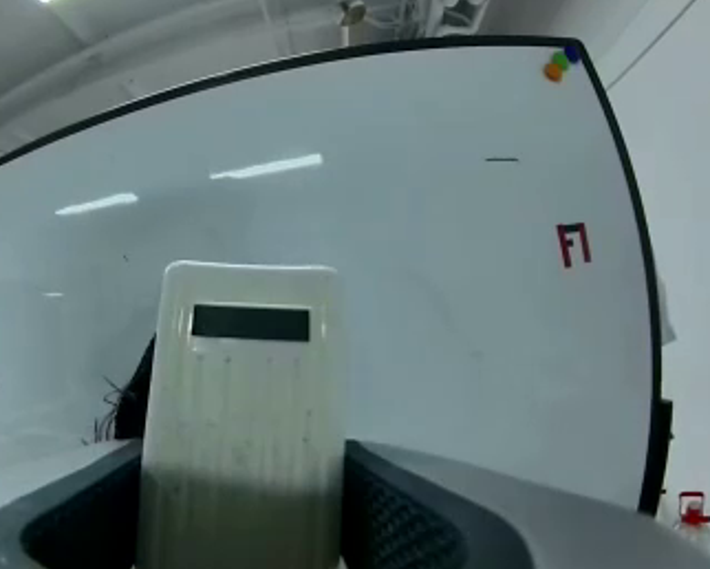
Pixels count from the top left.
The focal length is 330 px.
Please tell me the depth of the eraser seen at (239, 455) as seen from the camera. 73 mm.
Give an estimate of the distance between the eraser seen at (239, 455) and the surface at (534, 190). 512 mm.
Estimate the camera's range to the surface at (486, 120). 472 mm.
